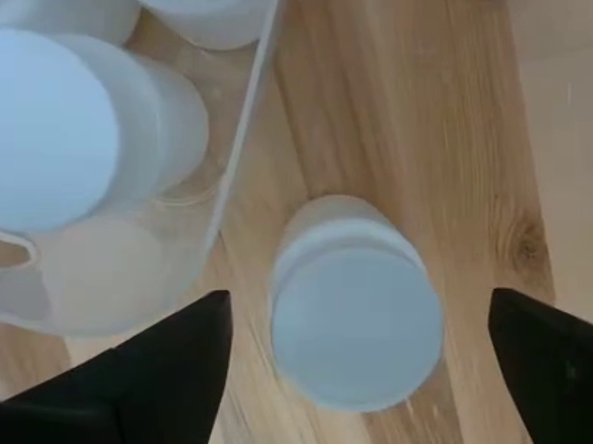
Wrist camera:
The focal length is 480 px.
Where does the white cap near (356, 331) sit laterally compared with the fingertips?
Maybe 3 mm left.

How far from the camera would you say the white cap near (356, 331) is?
96 mm, roughly.

